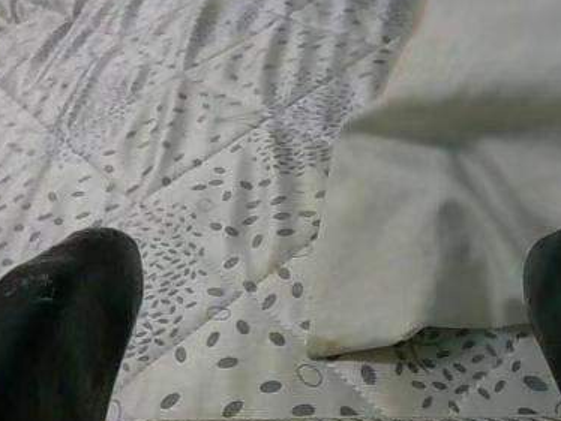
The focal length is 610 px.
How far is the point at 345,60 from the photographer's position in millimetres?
407

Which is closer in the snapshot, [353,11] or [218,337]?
[218,337]

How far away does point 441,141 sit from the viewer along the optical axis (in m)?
0.232

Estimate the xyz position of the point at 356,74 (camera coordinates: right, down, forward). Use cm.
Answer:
(4.9, -8.7, 39.2)

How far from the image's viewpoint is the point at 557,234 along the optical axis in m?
0.098

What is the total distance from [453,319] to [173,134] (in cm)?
22.5

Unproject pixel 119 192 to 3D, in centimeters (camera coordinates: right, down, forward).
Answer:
(-9.3, -1.0, 35.5)

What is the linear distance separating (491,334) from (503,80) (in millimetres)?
96

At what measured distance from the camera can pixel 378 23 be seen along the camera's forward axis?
1.427 ft

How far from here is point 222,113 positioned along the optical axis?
392 mm

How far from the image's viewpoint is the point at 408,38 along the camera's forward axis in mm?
234

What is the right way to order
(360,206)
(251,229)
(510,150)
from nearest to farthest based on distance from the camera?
1. (510,150)
2. (360,206)
3. (251,229)

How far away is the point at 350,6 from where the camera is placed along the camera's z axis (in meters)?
0.464

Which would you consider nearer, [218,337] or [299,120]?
[218,337]

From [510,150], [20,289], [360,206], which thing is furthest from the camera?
[360,206]

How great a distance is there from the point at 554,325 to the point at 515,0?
5.82 inches

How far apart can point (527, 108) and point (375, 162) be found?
66 millimetres

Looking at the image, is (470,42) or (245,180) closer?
(470,42)

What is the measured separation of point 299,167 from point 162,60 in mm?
185

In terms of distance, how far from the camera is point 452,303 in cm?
22.9

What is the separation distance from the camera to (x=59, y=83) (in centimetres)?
47.8

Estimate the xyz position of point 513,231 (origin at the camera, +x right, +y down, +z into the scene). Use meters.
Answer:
(0.082, 0.007, 0.213)

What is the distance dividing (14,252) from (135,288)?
0.263 m
